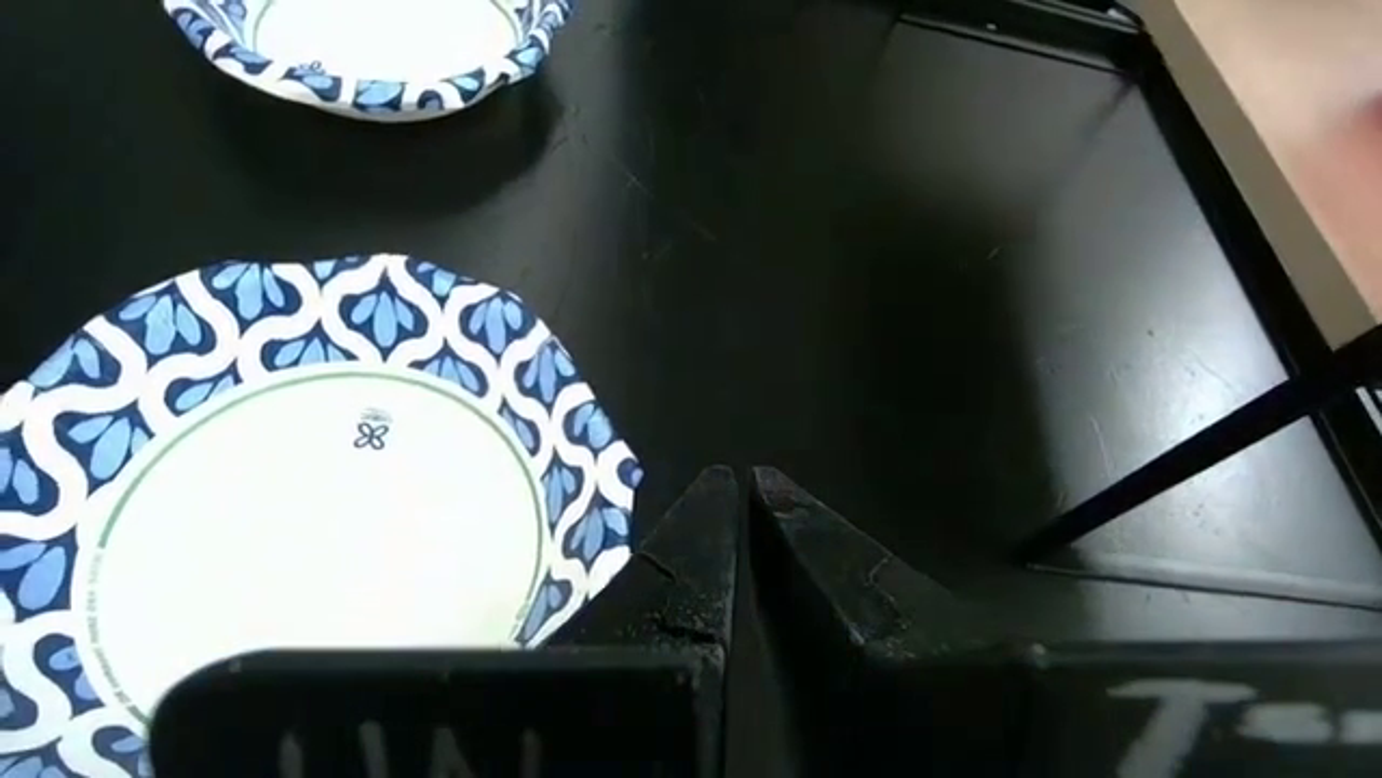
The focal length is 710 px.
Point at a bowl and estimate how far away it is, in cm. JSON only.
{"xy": [400, 61], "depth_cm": 35.0}
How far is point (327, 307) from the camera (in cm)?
23.6
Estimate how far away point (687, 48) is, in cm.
42.1
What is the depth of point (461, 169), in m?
0.328
